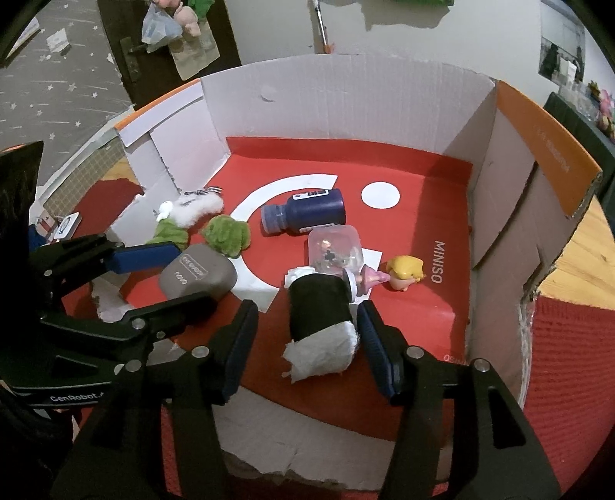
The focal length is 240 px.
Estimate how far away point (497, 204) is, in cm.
10.4
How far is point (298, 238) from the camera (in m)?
0.165
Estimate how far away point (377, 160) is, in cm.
19.1
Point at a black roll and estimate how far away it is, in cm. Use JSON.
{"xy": [320, 303], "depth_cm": 11.1}
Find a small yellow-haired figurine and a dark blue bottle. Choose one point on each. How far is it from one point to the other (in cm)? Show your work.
Small yellow-haired figurine: at (404, 271), depth ≈ 12.1 cm
Dark blue bottle: at (308, 216), depth ≈ 15.6 cm
Difference across the image ≈ 6.2 cm
Depth difference = 15.6 - 12.1 = 3.5 cm
Distance = √(difference across the image² + depth difference²) = √(6.2² + 3.5²) = 7.1 cm
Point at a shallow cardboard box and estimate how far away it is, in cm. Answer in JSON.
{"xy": [345, 99], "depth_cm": 16.3}
